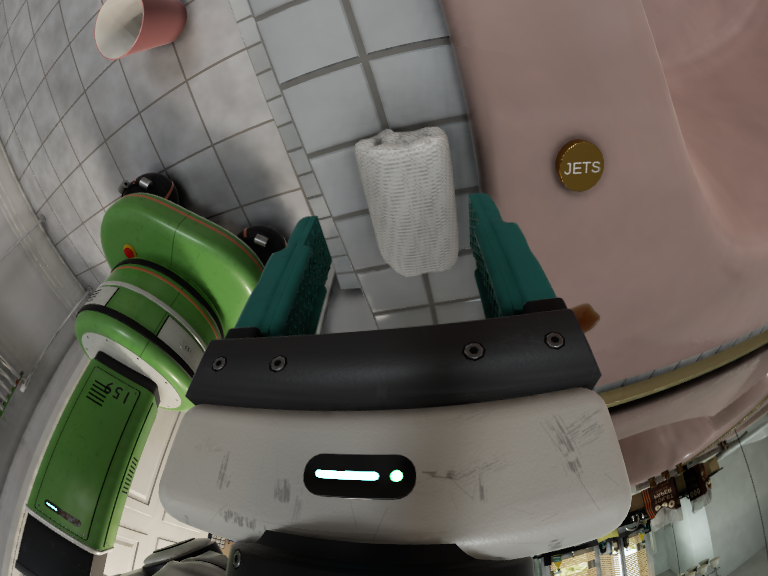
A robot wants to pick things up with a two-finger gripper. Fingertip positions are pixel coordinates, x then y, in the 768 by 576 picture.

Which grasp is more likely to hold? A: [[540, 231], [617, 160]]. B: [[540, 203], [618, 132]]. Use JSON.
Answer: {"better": "B", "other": "slips"}

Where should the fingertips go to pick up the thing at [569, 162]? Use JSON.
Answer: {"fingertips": [[555, 197], [599, 130]]}

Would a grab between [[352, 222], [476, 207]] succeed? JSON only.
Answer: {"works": true}

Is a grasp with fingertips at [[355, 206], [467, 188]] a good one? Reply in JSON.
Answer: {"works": true}

